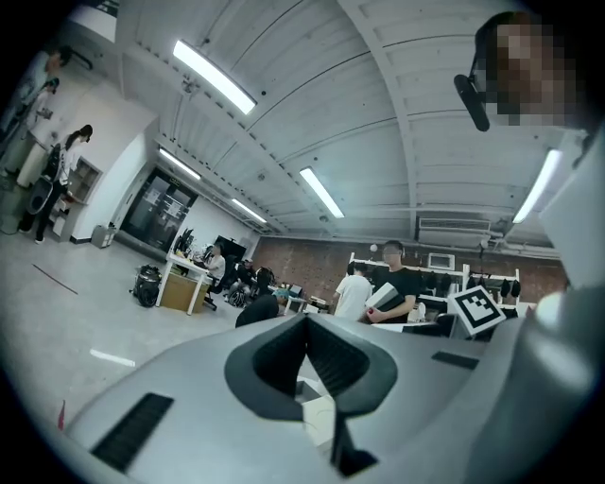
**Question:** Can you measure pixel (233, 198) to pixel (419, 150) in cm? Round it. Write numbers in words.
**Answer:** four hundred twelve centimetres

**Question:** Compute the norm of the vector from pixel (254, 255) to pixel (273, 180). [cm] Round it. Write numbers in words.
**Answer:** three hundred sixty centimetres

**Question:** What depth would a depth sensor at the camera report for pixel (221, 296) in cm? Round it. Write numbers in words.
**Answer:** three hundred forty-three centimetres

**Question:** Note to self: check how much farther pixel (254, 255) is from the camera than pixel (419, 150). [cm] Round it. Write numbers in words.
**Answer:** four hundred forty-one centimetres

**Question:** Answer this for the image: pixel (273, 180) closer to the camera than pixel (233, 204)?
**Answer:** yep

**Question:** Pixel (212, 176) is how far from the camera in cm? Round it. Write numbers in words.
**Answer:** three hundred twenty-three centimetres

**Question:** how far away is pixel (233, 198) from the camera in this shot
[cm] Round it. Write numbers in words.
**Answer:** three hundred sixty-five centimetres

